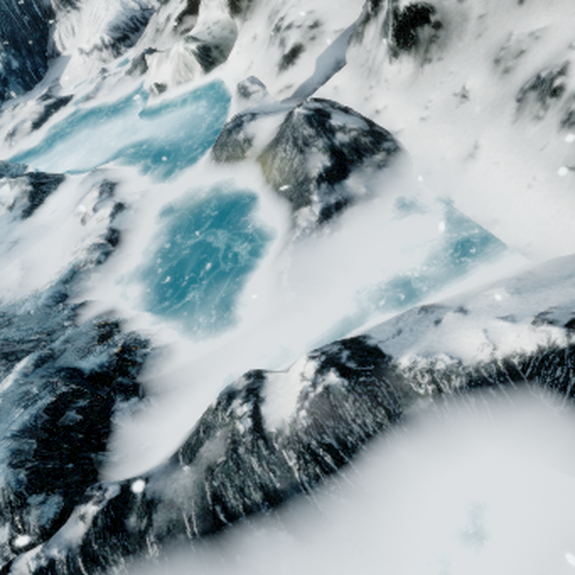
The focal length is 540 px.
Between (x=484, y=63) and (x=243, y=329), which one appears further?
(x=484, y=63)

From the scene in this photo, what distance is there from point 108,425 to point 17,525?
2.87 feet

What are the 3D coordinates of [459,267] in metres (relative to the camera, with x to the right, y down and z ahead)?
(1.34, -0.16, 4.21)

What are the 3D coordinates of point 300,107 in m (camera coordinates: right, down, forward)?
(0.14, -1.85, 5.45)

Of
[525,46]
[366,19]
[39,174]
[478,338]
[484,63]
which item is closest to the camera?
[478,338]

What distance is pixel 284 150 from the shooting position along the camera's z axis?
541 centimetres

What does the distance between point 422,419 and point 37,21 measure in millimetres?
16305

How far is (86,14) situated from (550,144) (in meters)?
14.4

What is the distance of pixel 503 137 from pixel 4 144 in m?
10.9

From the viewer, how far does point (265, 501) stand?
3.17 metres

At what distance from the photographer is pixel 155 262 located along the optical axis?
6.05 meters

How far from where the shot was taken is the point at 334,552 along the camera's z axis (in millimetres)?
2997

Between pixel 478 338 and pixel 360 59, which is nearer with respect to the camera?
pixel 478 338

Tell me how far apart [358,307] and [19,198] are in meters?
6.31

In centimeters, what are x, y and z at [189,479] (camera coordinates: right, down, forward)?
(-62, 121, 344)

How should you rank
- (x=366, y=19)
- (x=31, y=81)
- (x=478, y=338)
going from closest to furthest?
1. (x=478, y=338)
2. (x=366, y=19)
3. (x=31, y=81)

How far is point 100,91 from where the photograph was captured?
36.7 feet

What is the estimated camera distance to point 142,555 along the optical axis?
10.9 feet

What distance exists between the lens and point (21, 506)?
11.9ft

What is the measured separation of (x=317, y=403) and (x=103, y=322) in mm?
2591

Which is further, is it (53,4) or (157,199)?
(53,4)

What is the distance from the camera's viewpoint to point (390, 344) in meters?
3.48

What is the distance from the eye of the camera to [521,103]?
434cm
